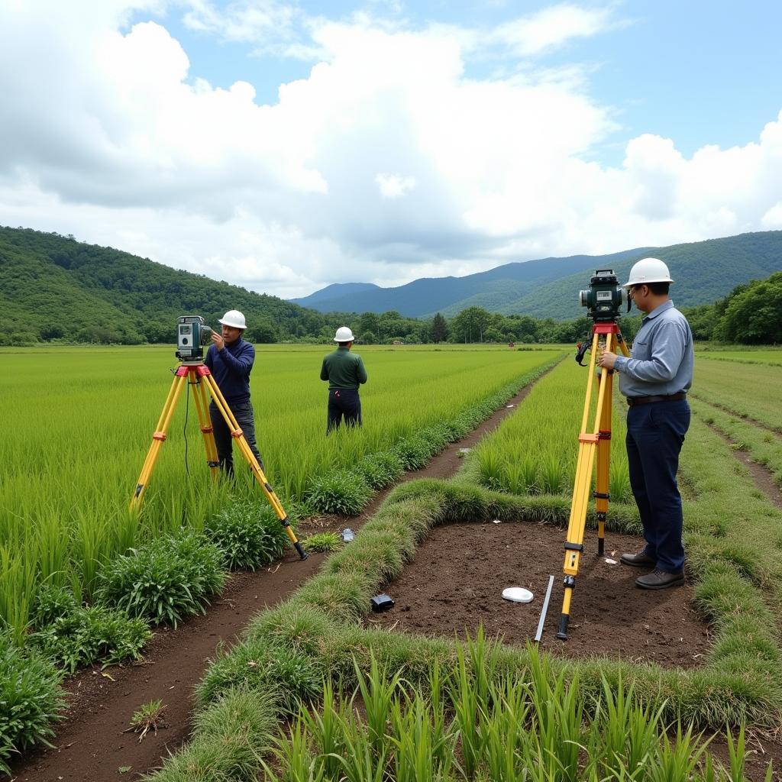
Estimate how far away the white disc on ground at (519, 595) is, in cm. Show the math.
Edges: (501, 593), (533, 596)
Physical span ≈ 24.7 cm
Apparent span = √((533 - 501)² + (596 - 593)²) = 32 px
Focal length ≈ 510 px
Depth = focal length × physical span / apparent span = 510 × 24.7 / 32 = 393.7 cm
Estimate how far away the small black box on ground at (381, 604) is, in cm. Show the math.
Edges: (370, 603), (394, 603)
Physical span ≈ 18.4 cm
Apparent span = 394 - 370 = 24 px
Depth = focal length × physical span / apparent span = 510 × 18.4 / 24 = 391.0 cm
